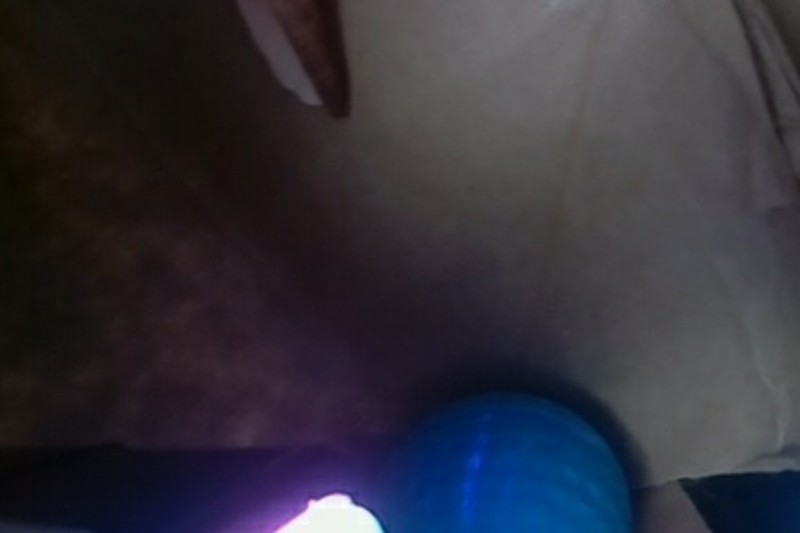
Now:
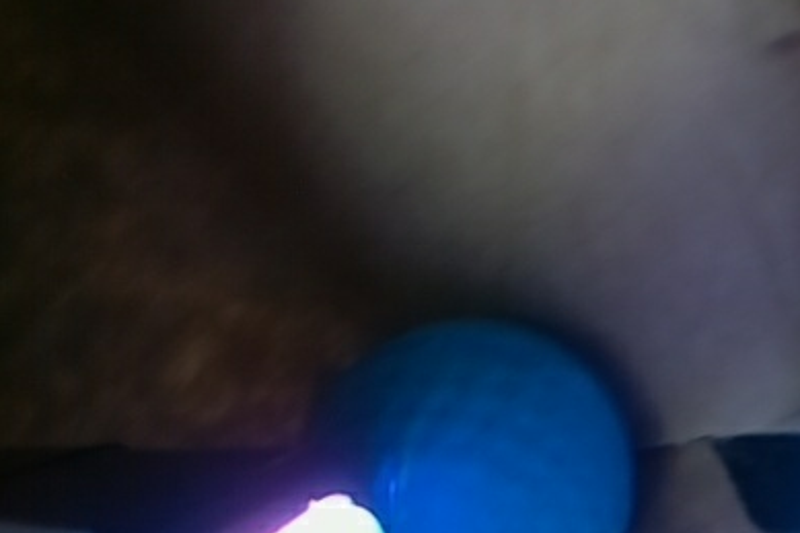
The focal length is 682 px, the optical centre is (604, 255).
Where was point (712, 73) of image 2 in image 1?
[711, 219]
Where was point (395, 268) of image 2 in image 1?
[434, 348]
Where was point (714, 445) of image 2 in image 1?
[684, 486]
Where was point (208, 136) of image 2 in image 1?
[276, 236]
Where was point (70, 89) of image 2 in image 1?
[145, 189]
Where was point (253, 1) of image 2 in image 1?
[338, 133]
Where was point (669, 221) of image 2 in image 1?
[668, 319]
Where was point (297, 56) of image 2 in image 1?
[371, 179]
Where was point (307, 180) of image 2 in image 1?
[363, 275]
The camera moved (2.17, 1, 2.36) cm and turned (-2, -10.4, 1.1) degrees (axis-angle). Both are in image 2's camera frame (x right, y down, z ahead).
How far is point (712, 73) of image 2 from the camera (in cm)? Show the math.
In image 1: (711, 219)
Lens distortion: small
Without the rotation = (711, 219) rotated by (2, 10.4, -1.1) degrees = (843, 189)
Parallax in x = 843 - 712 = 131 px
Pixels from centre = 843 - 604 = 239 px
Depth = (focal length * move right - pixels from centre * move ahead) / parallax = (682 * 2.17 - 239 * 2.36) / 131 = (1479.94 - 564.04) / 131 = 915.9 / 131 = 7.0 cm
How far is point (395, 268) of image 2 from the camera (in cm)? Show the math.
In image 1: (434, 348)
Lens distortion: small
Without the rotation = (434, 348) rotated by (2, 10.4, -1.1) degrees = (563, 324)
Parallax in x = 563 - 395 = 168 px
Pixels from centre = 563 - 604 = -41 px
Depth = (focal length * move right - pixels from centre * move ahead) / parallax = (682 * 2.17 - (-41) * 2.36) / 168 = (1479.94 - (-96.76)) / 168 = 1576.7 / 168 = 9.4 cm
